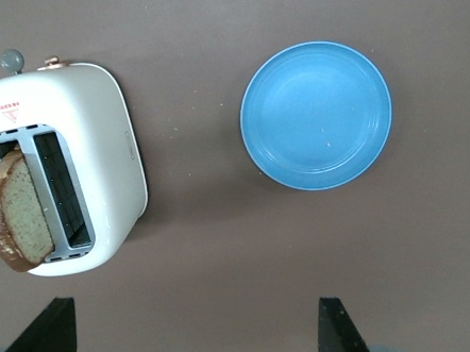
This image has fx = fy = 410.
1. To come at the toaster from its side facing the gripper, should you approach it from its left or right, in the camera's view?
Options: left | right
right
2. As the camera sees it, are both 'the gripper isn't left of the toaster' and 'the toaster isn't right of the gripper' true?
Options: yes | no
yes
